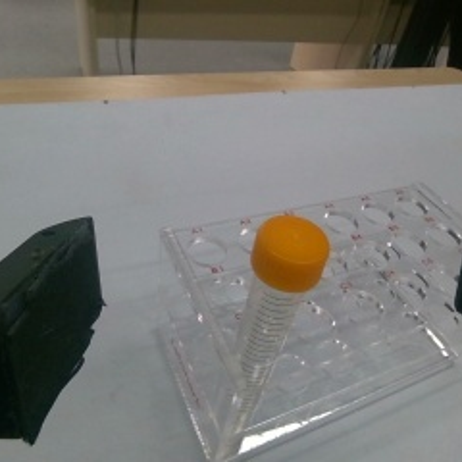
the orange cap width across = 2.0cm
